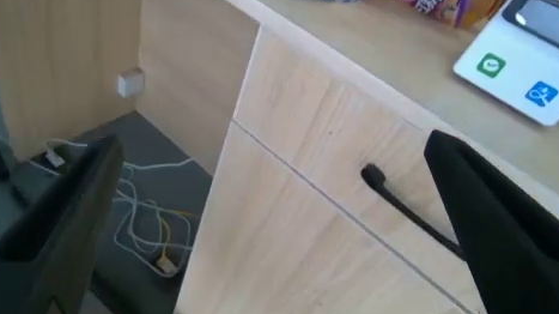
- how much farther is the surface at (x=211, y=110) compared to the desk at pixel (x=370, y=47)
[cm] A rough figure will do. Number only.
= 90
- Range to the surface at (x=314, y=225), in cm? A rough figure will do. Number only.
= 50
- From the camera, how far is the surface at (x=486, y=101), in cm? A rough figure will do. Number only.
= 39
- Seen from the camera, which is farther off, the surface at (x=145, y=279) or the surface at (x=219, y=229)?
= surface at (x=145, y=279)
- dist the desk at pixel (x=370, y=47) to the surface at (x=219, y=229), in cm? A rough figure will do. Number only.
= 38
